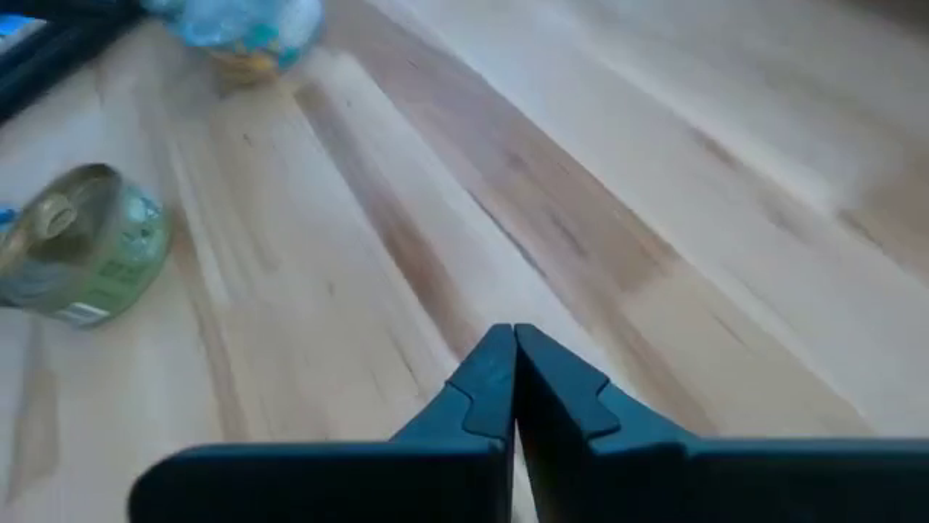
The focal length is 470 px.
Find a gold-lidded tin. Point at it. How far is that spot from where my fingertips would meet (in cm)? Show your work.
Where the fingertips would meet: at (519, 343), depth ≈ 10.9 cm
Gold-lidded tin: at (80, 238), depth ≈ 23.9 cm
Ahead = object depth - fingertip depth = 23.9 - 10.9 = 13.0 cm
Right of the fingertips ≈ -21.2 cm
Down from the fingertips ≈ -3.1 cm
Straight-line distance = √(ahead² + right² + down²) = √(13.0² + (-21.2)² + (-3.1)²) = 25.1 cm
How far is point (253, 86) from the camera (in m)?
0.307
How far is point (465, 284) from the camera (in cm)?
19.2
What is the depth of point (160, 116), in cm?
32.9
